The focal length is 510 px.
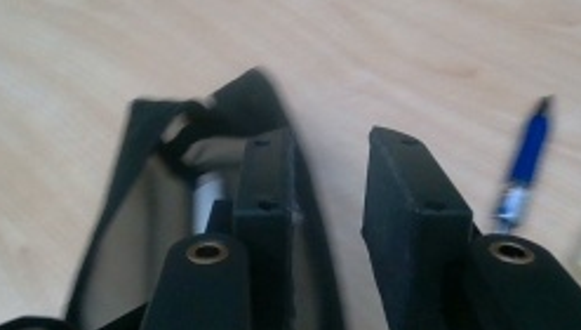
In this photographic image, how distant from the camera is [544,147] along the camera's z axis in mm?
243

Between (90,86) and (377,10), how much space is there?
0.181m

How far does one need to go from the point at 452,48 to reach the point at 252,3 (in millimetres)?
128

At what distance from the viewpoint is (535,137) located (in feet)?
0.790

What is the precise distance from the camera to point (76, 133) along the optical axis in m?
0.290

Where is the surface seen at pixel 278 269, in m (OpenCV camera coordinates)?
(-0.002, 0.016, 0.080)

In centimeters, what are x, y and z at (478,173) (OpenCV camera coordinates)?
(8.9, 0.4, 24.5)

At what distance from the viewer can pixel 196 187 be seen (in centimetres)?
25.5

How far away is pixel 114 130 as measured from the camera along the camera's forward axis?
28.7cm

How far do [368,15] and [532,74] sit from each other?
0.099 meters

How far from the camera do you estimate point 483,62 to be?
0.915ft

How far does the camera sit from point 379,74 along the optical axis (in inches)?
11.17

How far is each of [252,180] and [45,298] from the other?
19.7 centimetres

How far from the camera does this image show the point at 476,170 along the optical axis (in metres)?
0.246

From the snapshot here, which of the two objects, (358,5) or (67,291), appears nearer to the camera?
(67,291)

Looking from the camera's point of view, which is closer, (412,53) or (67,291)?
(67,291)

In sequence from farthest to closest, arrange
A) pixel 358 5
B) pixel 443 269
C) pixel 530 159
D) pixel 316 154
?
pixel 358 5
pixel 316 154
pixel 530 159
pixel 443 269

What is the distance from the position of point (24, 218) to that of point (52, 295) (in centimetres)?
5.0

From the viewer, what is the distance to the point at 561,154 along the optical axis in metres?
0.245

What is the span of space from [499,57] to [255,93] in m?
0.149

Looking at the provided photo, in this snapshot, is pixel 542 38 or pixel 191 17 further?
pixel 191 17

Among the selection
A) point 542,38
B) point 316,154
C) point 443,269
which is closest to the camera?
point 443,269

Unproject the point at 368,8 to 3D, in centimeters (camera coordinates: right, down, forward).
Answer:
(4.7, -9.6, 31.2)
